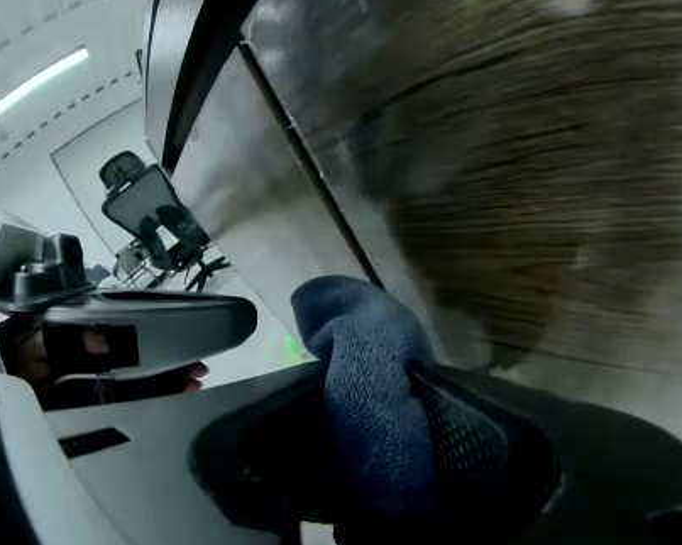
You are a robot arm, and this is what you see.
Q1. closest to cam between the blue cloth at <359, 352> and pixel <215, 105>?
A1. blue cloth at <359, 352>

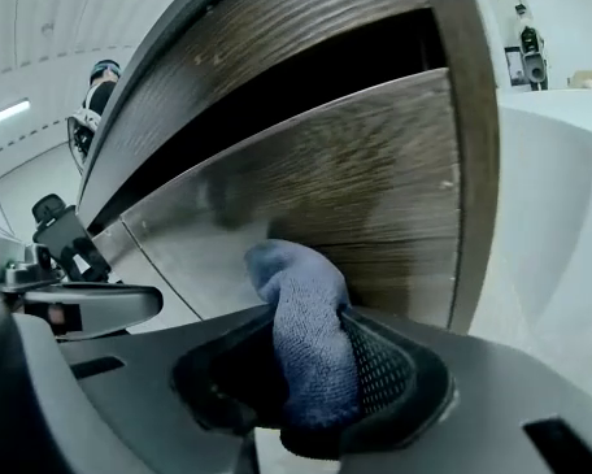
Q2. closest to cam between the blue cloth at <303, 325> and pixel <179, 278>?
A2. blue cloth at <303, 325>

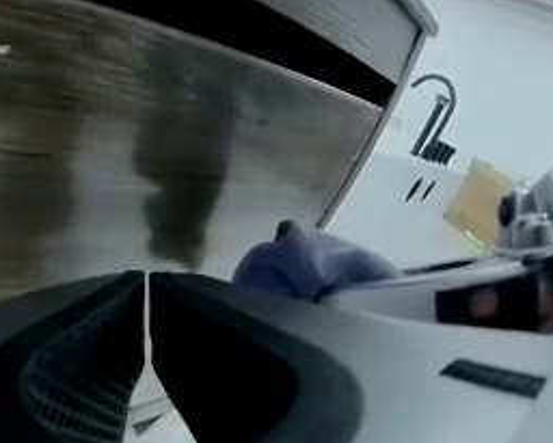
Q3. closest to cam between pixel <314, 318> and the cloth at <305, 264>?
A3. pixel <314, 318>

